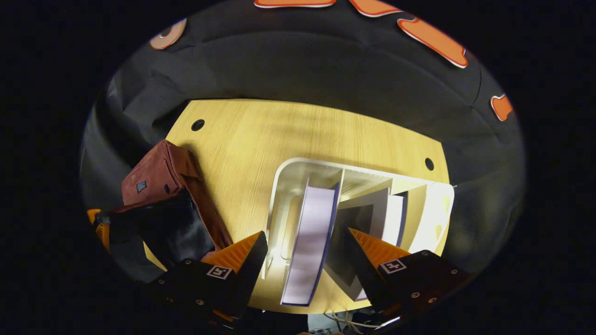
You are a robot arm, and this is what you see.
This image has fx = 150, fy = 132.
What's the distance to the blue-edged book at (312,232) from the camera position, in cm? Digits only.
12.5
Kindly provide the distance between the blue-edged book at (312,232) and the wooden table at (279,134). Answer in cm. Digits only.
30.7
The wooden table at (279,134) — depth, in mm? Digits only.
380
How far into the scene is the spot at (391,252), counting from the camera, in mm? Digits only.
83
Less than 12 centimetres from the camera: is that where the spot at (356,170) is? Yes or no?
no
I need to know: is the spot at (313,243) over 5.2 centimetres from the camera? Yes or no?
yes
